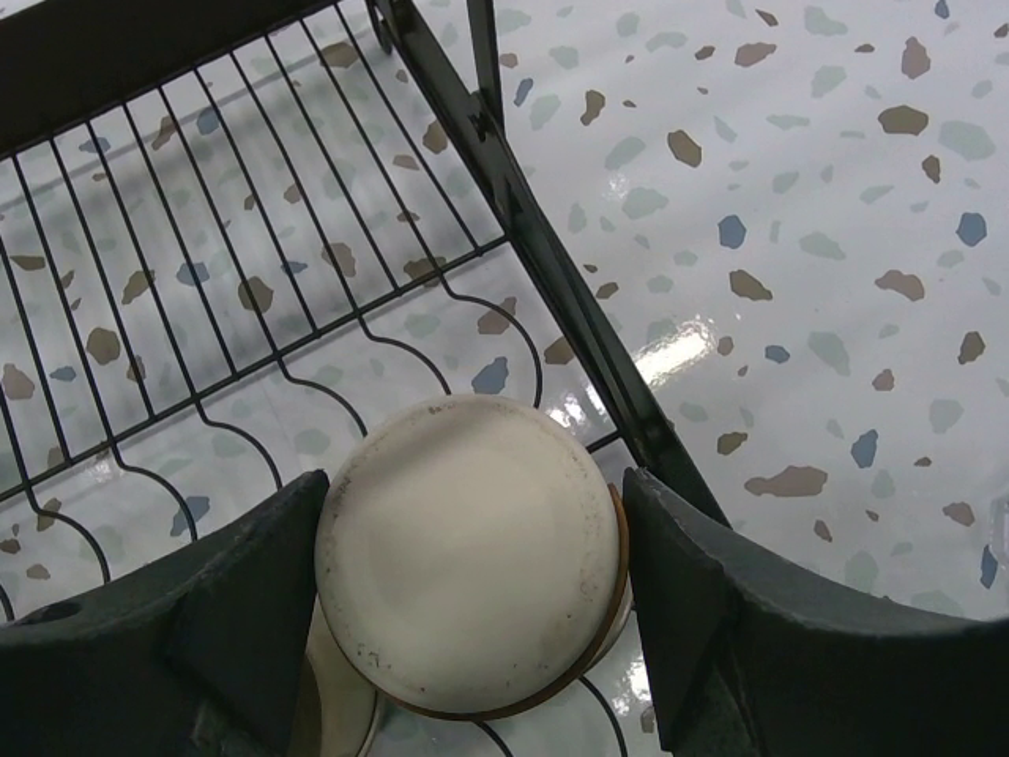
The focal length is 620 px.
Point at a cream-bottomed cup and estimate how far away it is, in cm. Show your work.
Location: (470, 552)
Opposite edges: (380, 431), (560, 688)
Size in pixels = √((560 - 380)² + (688 - 431)²) = 314 px
Actual size ≈ 6.5 cm
Distance = focal length × actual size / size in pixels = 620 × 6.5 / 314 = 12.8 cm
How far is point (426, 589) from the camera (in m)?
0.123
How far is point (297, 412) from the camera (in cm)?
25.6
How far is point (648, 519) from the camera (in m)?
0.125
